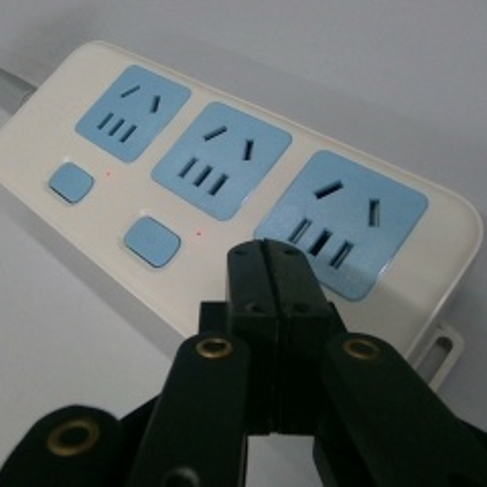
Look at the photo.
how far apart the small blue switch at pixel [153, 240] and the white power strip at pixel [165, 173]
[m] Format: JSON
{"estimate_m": 0.023}
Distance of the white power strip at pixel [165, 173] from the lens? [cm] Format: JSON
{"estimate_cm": 13.8}
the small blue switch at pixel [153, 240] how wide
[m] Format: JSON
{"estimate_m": 0.011}
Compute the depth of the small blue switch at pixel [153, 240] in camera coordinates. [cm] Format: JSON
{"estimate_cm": 12.9}
